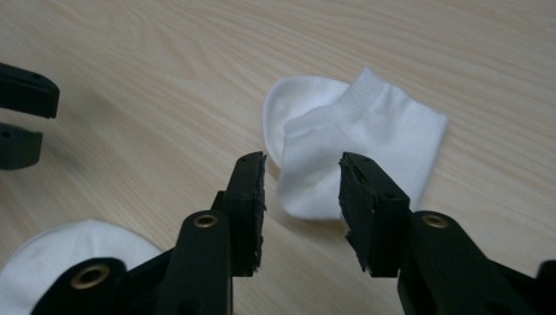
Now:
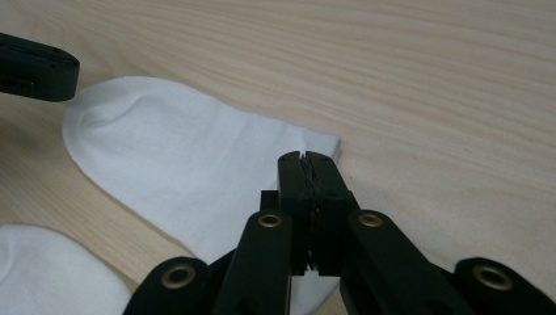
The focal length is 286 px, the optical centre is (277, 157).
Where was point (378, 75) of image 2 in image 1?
[471, 128]
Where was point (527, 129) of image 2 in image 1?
out of view
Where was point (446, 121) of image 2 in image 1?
[543, 189]
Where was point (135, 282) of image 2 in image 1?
hidden
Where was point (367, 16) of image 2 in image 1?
[460, 63]
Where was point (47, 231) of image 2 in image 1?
[130, 234]
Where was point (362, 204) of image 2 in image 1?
hidden
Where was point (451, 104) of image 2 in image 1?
[549, 171]
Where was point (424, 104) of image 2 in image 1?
[519, 166]
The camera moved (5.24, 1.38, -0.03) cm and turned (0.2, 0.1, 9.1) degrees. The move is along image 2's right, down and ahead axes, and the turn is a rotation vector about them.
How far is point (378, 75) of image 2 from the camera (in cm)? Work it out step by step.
In image 1: (471, 128)
Lens distortion: small
With the camera's turn undone = (471, 128) rotated by (-0.2, -0.1, -9.1) degrees = (463, 99)
Shift in x = 463 - 378 = 85 px
Pixels from centre = 463 - 277 = 186 px
Depth = (focal length * move right - pixels from centre * move ahead) / shift = (286 * 5.24 - 186 * (-0.03)) / 85 = (1498.64 - (-5.58)) / 85 = 1504.22 / 85 = 17.7 cm
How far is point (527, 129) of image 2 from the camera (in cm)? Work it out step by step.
In image 1: out of view, so can't triangulate
Depth ~ 14.3 cm
